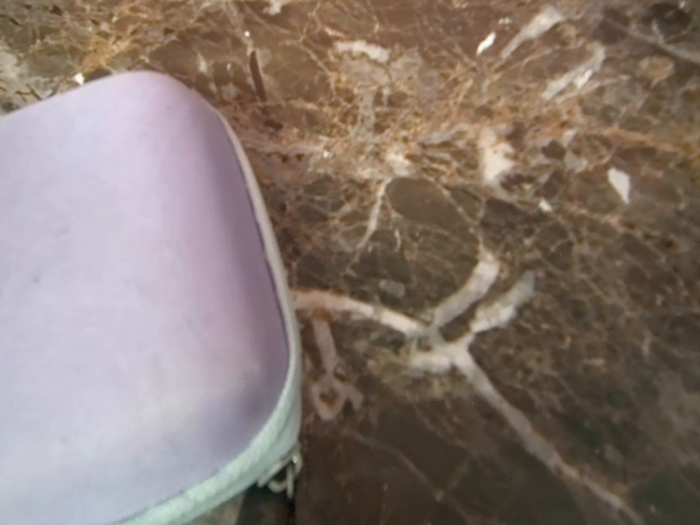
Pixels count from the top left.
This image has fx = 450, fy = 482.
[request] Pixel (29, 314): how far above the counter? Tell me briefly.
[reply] It's 30 millimetres up.
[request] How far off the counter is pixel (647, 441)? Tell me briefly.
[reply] It's 0 millimetres up.
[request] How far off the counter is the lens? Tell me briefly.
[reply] The camera is at 113 millimetres.
